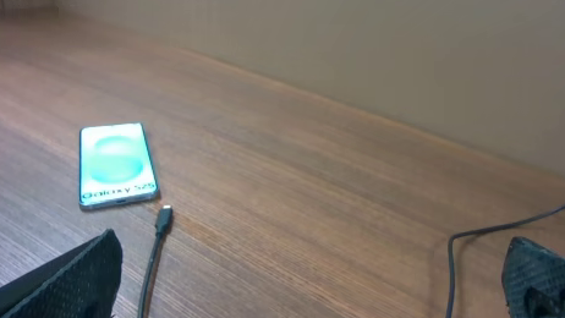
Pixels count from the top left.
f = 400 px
Operator: What is the distance that the fingertips are from the phone @ (116, 166)? (in cm)
Robot: 37.5 centimeters.
